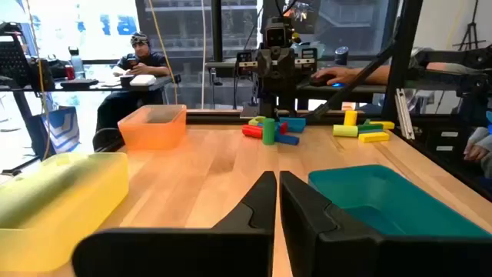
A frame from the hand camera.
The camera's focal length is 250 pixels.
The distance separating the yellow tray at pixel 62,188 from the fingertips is 0.444 m.
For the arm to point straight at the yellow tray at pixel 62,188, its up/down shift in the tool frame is 0.160 m down.
